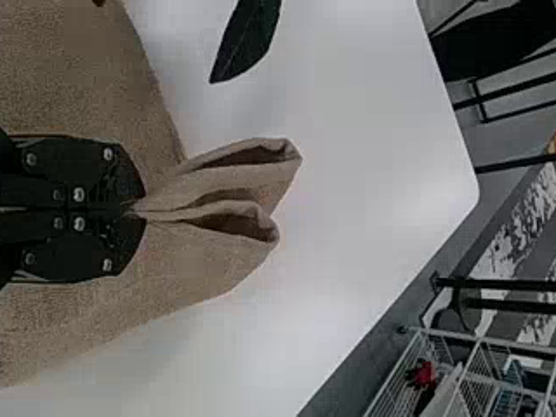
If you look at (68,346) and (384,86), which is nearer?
(68,346)

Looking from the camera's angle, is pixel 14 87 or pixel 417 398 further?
pixel 417 398

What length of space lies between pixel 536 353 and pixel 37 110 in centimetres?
196.8

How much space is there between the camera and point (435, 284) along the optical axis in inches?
82.61

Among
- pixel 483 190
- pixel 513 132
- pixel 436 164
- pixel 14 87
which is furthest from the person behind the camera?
pixel 513 132

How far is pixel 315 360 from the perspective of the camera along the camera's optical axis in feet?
1.394

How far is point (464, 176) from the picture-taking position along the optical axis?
0.702m

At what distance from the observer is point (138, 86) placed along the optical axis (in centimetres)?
32.6

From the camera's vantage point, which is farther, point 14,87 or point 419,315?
point 419,315

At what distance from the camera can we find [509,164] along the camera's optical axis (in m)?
1.618

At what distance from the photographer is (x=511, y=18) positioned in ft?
5.994

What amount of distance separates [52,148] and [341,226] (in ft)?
1.241

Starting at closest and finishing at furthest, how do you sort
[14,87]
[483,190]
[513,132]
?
[14,87] → [483,190] → [513,132]

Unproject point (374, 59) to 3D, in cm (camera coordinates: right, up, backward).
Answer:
(14.5, 22.3, -56.6)

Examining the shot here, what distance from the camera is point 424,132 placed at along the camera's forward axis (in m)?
0.631

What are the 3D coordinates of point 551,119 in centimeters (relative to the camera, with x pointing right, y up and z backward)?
(266.6, 87.3, -368.8)

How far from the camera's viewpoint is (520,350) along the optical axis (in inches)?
61.84

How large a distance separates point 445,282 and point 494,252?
31.19 inches

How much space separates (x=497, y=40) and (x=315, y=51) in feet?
6.171

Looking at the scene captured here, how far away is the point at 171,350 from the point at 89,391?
6.8cm

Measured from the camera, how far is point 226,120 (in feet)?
1.271

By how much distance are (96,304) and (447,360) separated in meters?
2.036

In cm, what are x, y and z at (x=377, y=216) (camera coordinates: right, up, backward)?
(13.8, -1.1, -52.6)
